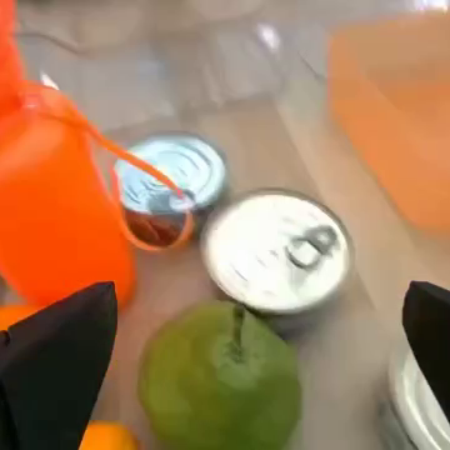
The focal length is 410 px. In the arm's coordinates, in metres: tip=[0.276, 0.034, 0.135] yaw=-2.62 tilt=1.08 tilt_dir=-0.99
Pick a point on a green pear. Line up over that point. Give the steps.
Green pear: pixel (220, 374)
Spot straight below the gripper: (265, 393)
Error right in the image ≈ -0.017 m
Error up in the image ≈ 0.005 m
Image right, in the arm's axes = (cos(yaw), sin(yaw)) = (cos(-2.62), sin(-2.62)) = (-0.867, -0.498)
Image up, in the arm's axes = (-sin(yaw), cos(yaw)) = (0.498, -0.867)
Move = error right * image right + error up * image up = -0.017 * (-0.867, -0.498) + 0.005 * (0.498, -0.867) = (0.017, 0.004) m
Target = tip + move = (0.276, 0.034) + (0.017, 0.004) = (0.293, 0.038) m
Length of the move = sqrt(0.017^2 + 0.004^2) = 0.017 m
Lined up already (within 0.02 m)? 0.017 < 0.02, so yes
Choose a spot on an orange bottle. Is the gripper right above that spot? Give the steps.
Orange bottle: pixel (5, 163)
Spot straight below the gripper: (265, 393)
Error right in the image ≈ -0.092 m
Error up in the image ≈ 0.062 m
Image right, in the arm's axes = (cos(yaw), sin(yaw)) = (cos(-2.62), sin(-2.62)) = (-0.867, -0.498)
Image up, in the arm's axes = (-sin(yaw), cos(yaw)) = (0.498, -0.867)
Move = error right * image right + error up * image up = -0.092 * (-0.867, -0.498) + 0.062 * (0.498, -0.867) = (0.111, -0.008) m
Target = tip + move = (0.276, 0.034) + (0.111, -0.008) = (0.387, 0.026) m
Length of the move = sqrt(0.111^2 + (-0.008)^2) = 0.111 m
Lined up (within 0.02 m)? 0.111 >= 0.02, so no
